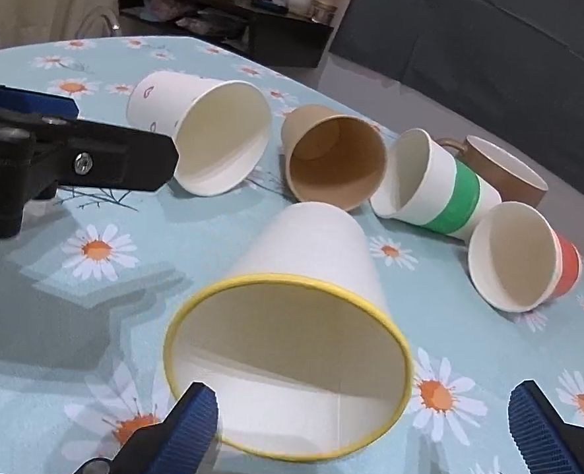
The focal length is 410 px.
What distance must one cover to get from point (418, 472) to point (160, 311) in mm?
128

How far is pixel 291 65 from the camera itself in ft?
3.35

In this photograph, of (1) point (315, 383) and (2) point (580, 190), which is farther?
(2) point (580, 190)

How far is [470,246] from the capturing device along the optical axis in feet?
0.92

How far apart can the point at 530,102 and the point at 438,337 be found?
87.3 cm

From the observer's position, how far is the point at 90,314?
0.15m

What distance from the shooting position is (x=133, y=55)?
470 mm

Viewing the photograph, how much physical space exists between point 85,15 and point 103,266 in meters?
1.25

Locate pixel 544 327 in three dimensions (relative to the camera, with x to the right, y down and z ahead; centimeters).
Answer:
(19.0, 6.7, 26.0)

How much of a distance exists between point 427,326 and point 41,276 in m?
0.20

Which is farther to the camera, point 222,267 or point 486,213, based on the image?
point 486,213

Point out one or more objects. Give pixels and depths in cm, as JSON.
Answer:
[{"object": "green-banded cup", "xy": [439, 195], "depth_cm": 27.1}, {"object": "red-banded cup", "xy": [524, 261], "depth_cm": 25.2}]

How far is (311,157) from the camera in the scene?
0.35 m

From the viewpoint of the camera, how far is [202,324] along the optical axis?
0.431ft

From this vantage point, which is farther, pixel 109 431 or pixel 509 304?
pixel 509 304

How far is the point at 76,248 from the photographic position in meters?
0.18

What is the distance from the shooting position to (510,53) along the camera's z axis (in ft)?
2.67

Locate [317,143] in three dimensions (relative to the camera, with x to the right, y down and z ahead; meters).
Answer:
(0.020, -0.080, 0.341)
